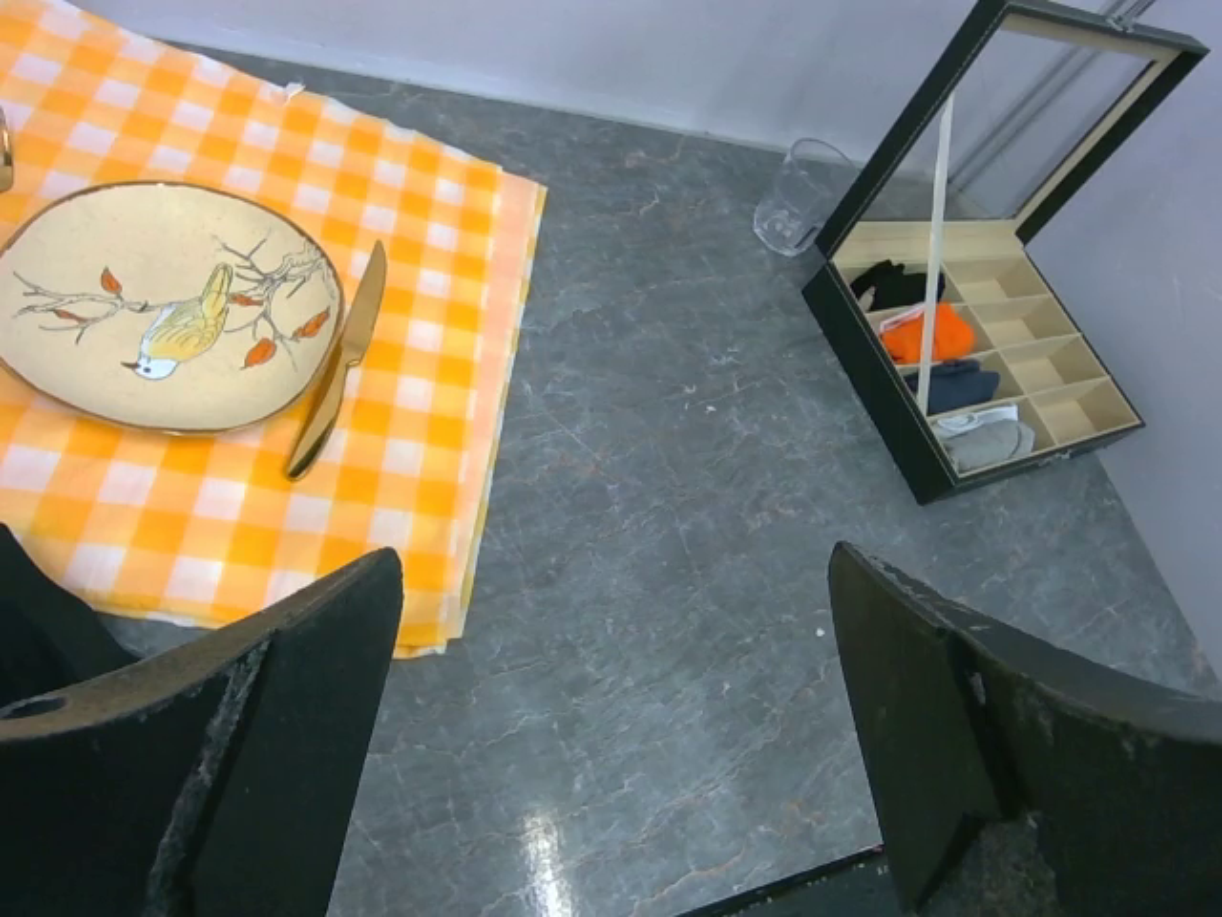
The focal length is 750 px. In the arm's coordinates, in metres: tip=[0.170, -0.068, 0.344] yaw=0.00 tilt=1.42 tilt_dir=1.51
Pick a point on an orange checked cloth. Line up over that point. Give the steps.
Orange checked cloth: pixel (159, 526)
Where the gripper would land: (399, 776)
Error right in the image ≈ -0.154 m
Error up in the image ≈ 0.126 m
Image right, in the arm's axes = (cos(yaw), sin(yaw)) = (cos(0.00), sin(0.00)) = (1.000, 0.000)
Image up, in the arm's axes = (-sin(yaw), cos(yaw)) = (0.000, 1.000)
Move = error right × image right + error up × image up = -0.154 × (1.000, 0.000) + 0.126 × (0.000, 1.000) = (-0.154, 0.126) m
Goal = tip + move = (0.170, -0.068) + (-0.154, 0.126) = (0.016, 0.058) m
Length of the move = √((-0.154)² + 0.126²) = 0.199 m
Already lined up (within 0.02 m)? 0.199 ≥ 0.02, so no
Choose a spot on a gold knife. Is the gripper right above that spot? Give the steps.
Gold knife: pixel (358, 329)
Where the gripper would land: (399, 776)
Error right in the image ≈ -0.072 m
Error up in the image ≈ 0.296 m
Image right, in the arm's axes = (cos(yaw), sin(yaw)) = (cos(0.00), sin(0.00)) = (1.000, 0.000)
Image up, in the arm's axes = (-sin(yaw), cos(yaw)) = (0.000, 1.000)
Move = error right × image right + error up × image up = -0.072 × (1.000, 0.000) + 0.296 × (0.000, 1.000) = (-0.072, 0.296) m
Goal = tip + move = (0.170, -0.068) + (-0.072, 0.296) = (0.098, 0.228) m
Length of the move = √((-0.072)² + 0.296²) = 0.305 m
Lined up (within 0.02 m)? 0.305 ≥ 0.02, so no
